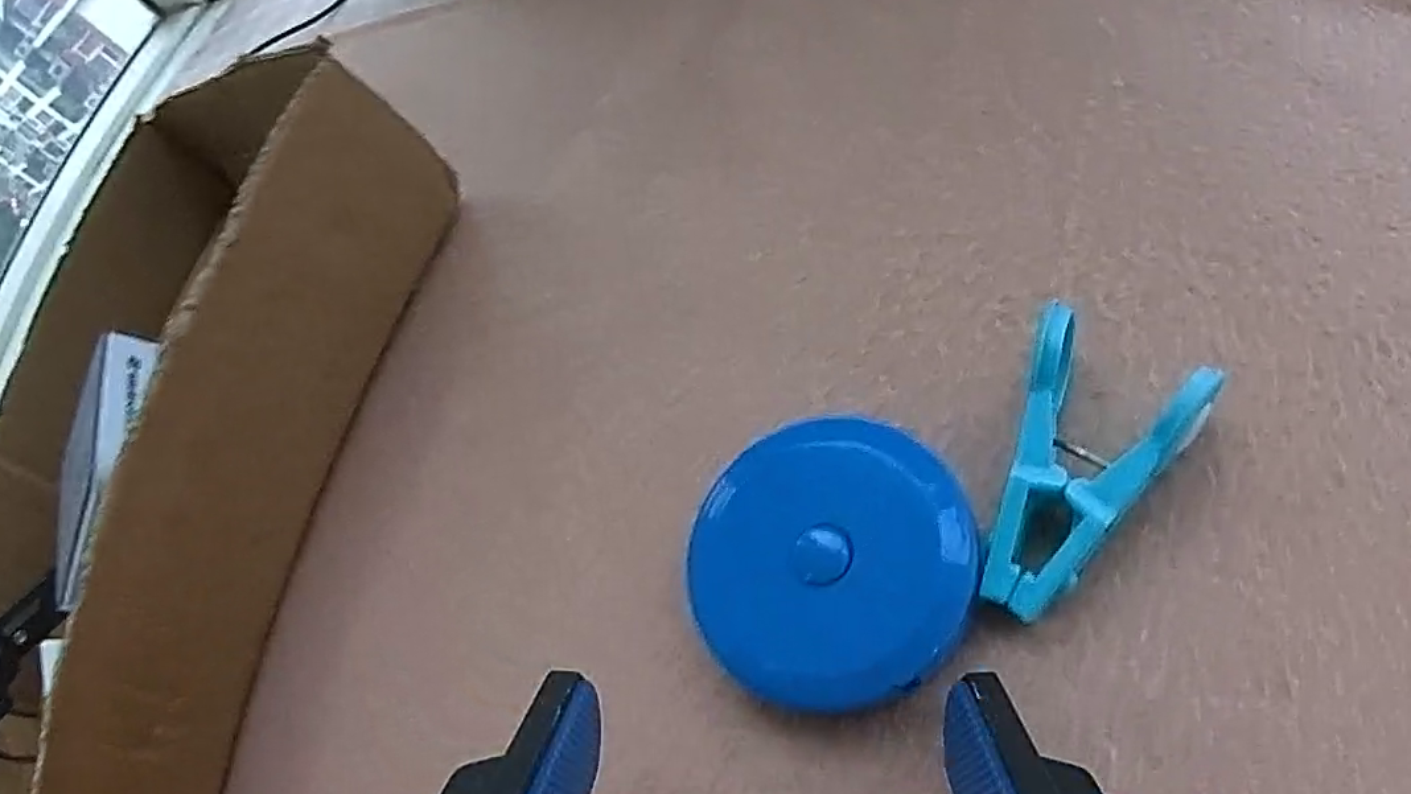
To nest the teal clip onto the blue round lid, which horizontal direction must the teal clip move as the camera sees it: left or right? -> left
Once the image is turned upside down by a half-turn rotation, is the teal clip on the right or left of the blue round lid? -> left
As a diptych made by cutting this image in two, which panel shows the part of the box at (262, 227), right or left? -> left
